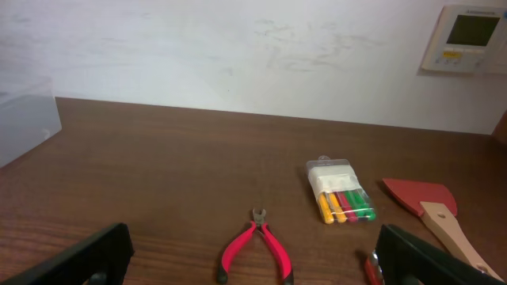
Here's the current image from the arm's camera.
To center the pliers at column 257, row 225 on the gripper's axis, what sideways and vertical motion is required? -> 0.3in right, 5.9in down
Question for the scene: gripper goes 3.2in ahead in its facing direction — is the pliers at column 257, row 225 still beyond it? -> Yes
